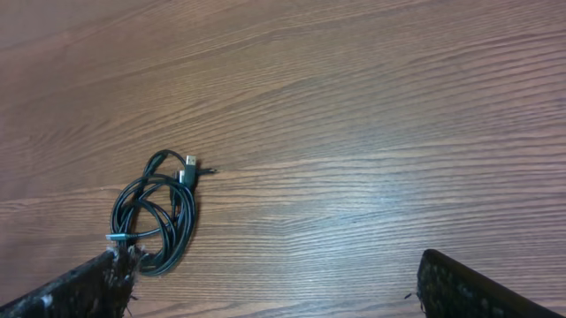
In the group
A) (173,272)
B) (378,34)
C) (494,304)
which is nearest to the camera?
(494,304)

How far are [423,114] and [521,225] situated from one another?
0.491ft

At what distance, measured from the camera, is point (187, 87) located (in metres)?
0.466

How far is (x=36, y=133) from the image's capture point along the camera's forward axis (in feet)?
1.757

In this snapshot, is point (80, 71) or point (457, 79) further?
point (80, 71)

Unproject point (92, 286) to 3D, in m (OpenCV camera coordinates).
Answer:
(-0.047, 0.032, 0.071)

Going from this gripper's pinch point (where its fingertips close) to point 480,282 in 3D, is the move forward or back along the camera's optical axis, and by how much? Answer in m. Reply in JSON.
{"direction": "back", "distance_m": 0.025}

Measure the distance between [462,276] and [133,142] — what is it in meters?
0.480

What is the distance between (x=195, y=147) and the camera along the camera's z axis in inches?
16.57

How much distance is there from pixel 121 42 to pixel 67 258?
398 mm

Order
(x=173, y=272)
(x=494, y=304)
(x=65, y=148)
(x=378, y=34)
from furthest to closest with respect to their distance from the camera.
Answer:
(x=65, y=148)
(x=378, y=34)
(x=173, y=272)
(x=494, y=304)

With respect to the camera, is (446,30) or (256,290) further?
(446,30)

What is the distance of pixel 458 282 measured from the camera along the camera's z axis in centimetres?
7.4

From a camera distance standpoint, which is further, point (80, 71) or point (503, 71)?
point (80, 71)

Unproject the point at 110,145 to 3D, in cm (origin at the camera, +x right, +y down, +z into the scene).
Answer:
(-28.0, -2.1, 47.1)

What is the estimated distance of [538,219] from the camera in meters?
0.276

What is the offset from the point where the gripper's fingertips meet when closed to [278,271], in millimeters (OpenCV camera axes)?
(-2, 96, 234)

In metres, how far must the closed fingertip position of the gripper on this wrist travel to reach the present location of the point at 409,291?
0.252

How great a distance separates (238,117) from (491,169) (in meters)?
0.315

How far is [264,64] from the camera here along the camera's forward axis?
1.432 feet

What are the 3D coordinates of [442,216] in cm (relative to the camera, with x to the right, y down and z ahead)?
(17.1, 6.2, 30.0)

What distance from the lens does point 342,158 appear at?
35.2 cm

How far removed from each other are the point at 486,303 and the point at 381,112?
0.317 metres

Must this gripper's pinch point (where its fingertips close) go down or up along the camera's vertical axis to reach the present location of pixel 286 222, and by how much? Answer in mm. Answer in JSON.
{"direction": "down", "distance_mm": 43}

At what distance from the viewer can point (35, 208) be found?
1.543 ft

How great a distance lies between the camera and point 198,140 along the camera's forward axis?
0.423 meters

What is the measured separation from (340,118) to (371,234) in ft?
0.485
